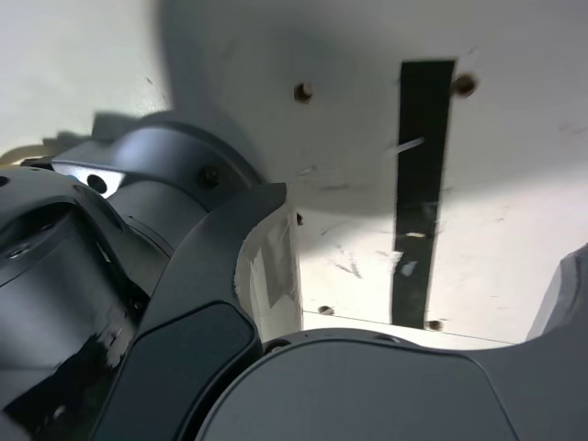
Can I get the width of the narrow black strip near (x=423, y=184)? (in mm) Roughly is fine.
19 mm.
What's the z-distance of the narrow black strip near (x=423, y=184) from the camera? (in mm) Roughly is fine.
164 mm.
